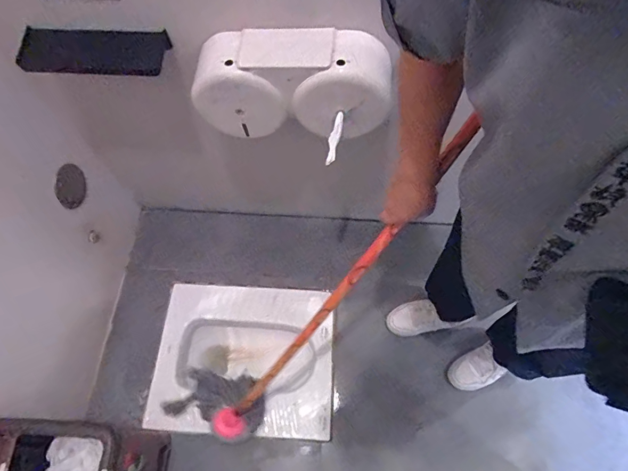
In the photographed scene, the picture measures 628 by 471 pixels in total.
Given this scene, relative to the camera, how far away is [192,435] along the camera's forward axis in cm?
103.8

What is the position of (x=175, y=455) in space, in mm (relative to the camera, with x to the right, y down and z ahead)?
(-344, 547, 991)

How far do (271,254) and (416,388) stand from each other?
1.902 feet

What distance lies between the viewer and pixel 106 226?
1.12 m

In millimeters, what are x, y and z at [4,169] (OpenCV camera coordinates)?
(-659, -140, 849)

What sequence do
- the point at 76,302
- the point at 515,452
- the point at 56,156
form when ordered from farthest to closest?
the point at 76,302, the point at 515,452, the point at 56,156

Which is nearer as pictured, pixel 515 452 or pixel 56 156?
pixel 56 156

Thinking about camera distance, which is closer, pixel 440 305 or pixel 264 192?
pixel 440 305

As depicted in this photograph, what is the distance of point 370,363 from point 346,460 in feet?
0.83

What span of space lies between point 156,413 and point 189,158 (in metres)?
0.71

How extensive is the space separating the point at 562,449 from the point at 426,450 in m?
0.38

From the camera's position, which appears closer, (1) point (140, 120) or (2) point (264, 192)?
(1) point (140, 120)

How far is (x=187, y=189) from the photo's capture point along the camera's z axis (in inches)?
47.27

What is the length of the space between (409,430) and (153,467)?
649 mm

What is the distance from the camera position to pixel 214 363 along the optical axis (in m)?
1.22

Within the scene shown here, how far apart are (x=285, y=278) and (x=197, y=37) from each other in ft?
2.35

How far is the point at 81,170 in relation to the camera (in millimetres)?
970

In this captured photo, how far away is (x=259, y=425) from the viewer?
3.447 feet

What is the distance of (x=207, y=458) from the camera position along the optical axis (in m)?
1.00

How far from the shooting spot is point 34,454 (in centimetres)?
86.4

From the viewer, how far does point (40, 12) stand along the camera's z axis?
661 millimetres

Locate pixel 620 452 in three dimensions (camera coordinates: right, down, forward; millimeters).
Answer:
(834, 589, 1083)

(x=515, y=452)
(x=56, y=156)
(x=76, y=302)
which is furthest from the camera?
(x=76, y=302)
